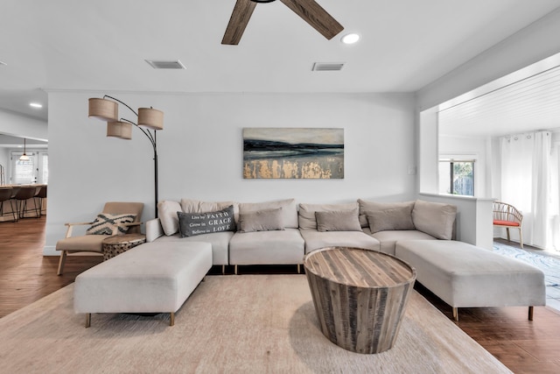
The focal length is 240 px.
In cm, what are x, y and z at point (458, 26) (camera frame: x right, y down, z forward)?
(161, -144, 215)

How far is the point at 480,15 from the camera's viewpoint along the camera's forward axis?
200cm

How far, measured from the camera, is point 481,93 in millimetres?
2893

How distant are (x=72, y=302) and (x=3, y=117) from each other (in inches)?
193

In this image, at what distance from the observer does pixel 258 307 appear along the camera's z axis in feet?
7.04

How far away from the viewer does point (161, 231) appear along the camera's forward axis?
3.16 m

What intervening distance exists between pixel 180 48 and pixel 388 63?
7.72ft

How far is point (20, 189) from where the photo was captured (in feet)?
20.8

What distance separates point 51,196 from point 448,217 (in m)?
5.68

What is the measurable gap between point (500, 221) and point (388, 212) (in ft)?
11.2

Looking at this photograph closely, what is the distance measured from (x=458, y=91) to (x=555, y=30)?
3.47 feet

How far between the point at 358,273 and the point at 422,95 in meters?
3.27

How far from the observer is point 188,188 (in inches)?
150

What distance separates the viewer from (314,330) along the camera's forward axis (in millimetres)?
1806

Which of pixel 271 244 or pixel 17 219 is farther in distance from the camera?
pixel 17 219

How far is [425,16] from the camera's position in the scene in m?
2.01

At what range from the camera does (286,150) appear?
3.80 meters

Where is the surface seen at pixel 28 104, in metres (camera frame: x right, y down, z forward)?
(-4.67, -1.53, 4.43)

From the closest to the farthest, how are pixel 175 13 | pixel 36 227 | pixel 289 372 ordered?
1. pixel 289 372
2. pixel 175 13
3. pixel 36 227

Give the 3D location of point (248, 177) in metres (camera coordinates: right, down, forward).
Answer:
(-0.51, -0.15, 3.81)

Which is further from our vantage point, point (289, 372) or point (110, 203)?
point (110, 203)

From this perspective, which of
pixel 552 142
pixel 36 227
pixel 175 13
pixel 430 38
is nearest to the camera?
pixel 175 13

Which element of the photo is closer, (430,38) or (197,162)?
(430,38)
